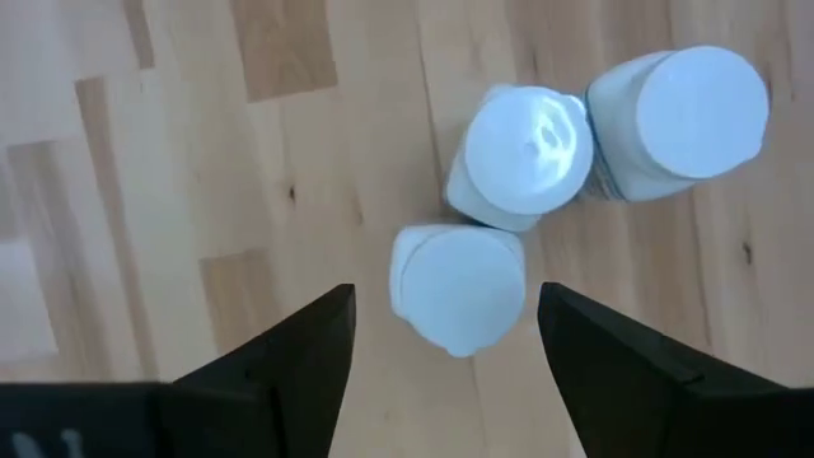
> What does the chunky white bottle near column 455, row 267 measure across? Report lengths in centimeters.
Approximately 4.1cm
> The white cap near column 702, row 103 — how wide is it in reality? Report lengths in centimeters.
Approximately 3.9cm
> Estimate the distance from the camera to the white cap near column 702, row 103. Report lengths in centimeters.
Approximately 12.2cm
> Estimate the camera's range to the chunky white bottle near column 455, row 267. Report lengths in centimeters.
Approximately 12.4cm
